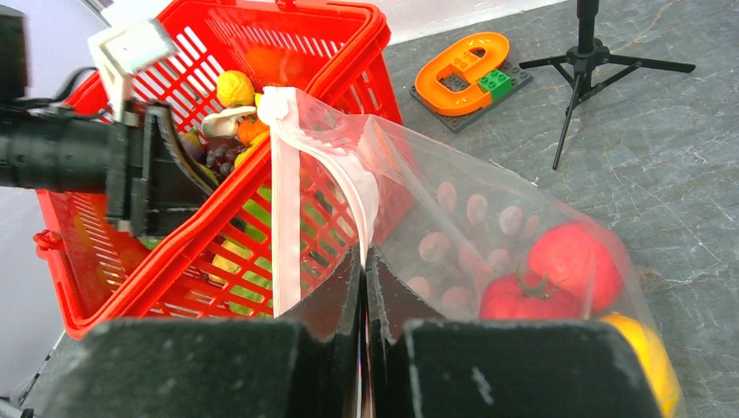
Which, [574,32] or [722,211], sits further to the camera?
[574,32]

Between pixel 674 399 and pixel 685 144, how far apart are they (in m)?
0.254

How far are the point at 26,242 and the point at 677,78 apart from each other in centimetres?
101.4

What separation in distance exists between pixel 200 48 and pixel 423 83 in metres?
0.361

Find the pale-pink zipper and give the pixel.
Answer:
(282,200)

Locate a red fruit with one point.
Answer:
(575, 256)

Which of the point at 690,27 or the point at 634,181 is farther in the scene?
the point at 690,27

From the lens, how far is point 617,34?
0.485m

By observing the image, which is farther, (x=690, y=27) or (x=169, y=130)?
(x=690, y=27)

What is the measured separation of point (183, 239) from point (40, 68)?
0.731 metres

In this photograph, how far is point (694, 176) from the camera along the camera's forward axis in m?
0.357

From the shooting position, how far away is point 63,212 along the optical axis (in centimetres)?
36.9

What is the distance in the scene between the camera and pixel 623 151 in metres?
0.400

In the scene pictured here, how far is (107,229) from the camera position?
406mm

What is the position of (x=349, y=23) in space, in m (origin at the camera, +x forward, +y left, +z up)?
(0.311, 0.015, 0.156)

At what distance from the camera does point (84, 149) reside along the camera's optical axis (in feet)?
0.877

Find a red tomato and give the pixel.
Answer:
(523, 297)

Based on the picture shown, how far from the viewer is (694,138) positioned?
0.376 m

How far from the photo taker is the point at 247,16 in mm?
448

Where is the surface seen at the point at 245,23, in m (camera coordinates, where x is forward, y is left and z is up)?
(0.469, 0.153, 0.235)
